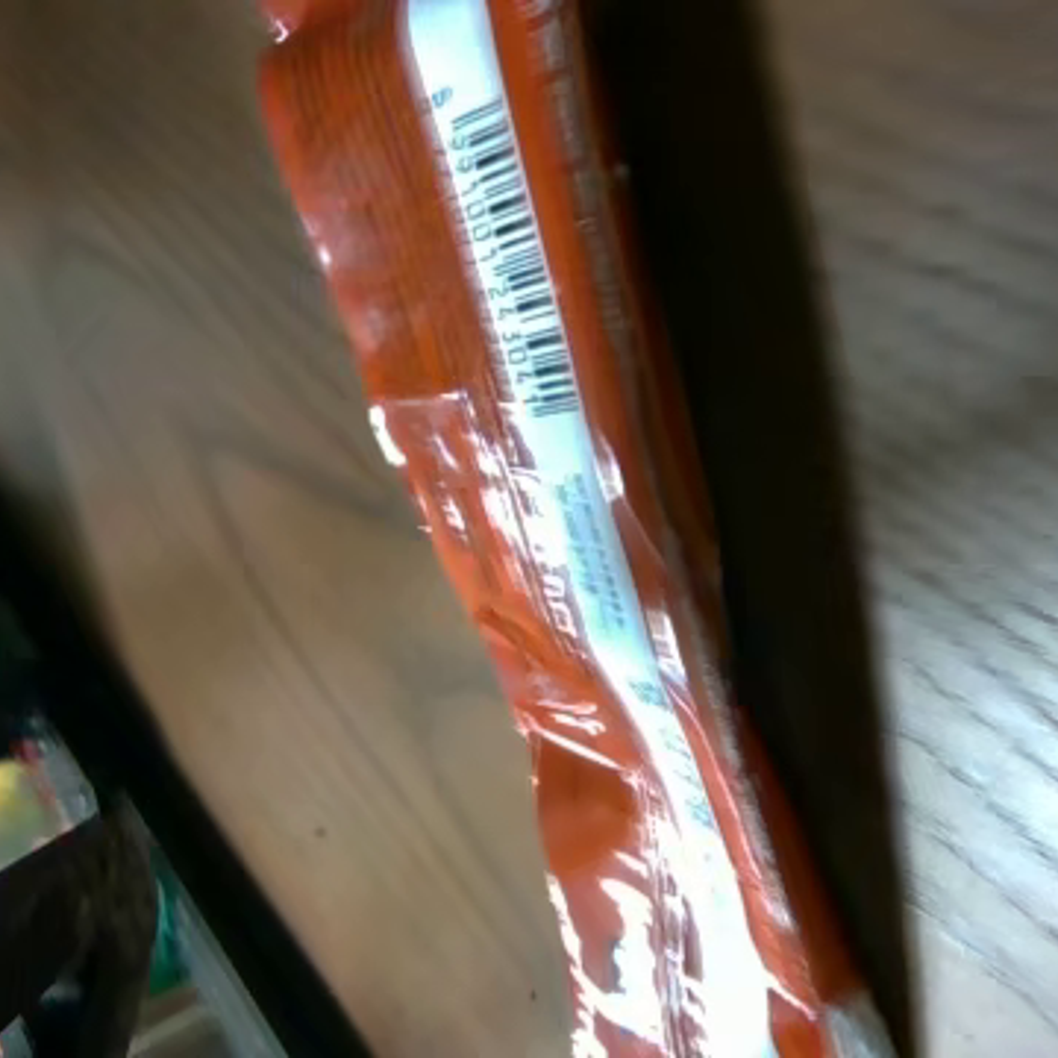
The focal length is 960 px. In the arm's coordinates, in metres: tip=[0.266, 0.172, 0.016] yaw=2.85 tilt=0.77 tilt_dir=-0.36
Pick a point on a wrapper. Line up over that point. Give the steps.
Wrapper: pixel (427, 92)
Going straight down, the gripper lands at: (731, 787)
Gap right in the picture ≈ -0.037 m
Gap up in the picture ≈ 0.072 m
Picture right, in the arm's axes = (cos(yaw), sin(yaw)) = (cos(2.85), sin(2.85)) = (-0.958, 0.287)
Picture up, in the arm's axes = (-sin(yaw), cos(yaw)) = (-0.287, -0.958)
Move = gap right · picture right + gap up · picture up = -0.037 · (-0.958, 0.287) + 0.072 · (-0.287, -0.958) = (0.015, -0.080) m
New position = tip + move = (0.266, 0.172) + (0.015, -0.080) = (0.281, 0.092) m
Length of the move = √(0.015² + (-0.080)²) = 0.081 m
Lined up before the move (within 0.02 m)? 0.081 ≥ 0.02, so no
